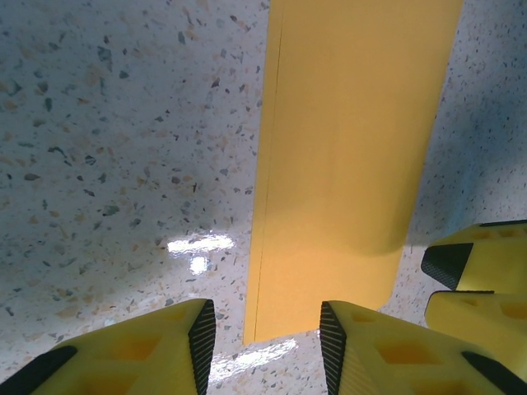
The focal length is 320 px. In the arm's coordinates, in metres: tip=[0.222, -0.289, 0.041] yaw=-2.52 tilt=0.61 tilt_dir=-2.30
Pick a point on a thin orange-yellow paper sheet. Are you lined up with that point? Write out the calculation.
Thin orange-yellow paper sheet: pixel (356, 67)
Spot straight below the gripper: (219, 265)
Offset right in the image ≈ 0.062 m
Offset up in the image ≈ 0.069 m
Image right, in the arm's axes = (cos(yaw), sin(yaw)) = (cos(-2.52), sin(-2.52)) = (-0.813, -0.582)
Image up, in the arm's axes = (-sin(yaw), cos(yaw)) = (0.582, -0.813)
Move = offset right × image right + offset up × image up = 0.062 × (-0.813, -0.582) + 0.069 × (0.582, -0.813) = (-0.010, -0.092) m
Target = tip + move = (0.222, -0.289) + (-0.010, -0.092) = (0.212, -0.381) m
Distance to move = √((-0.010)² + (-0.092)²) = 0.093 m
Lined up (within 0.02 m)? 0.093 ≥ 0.02, so no
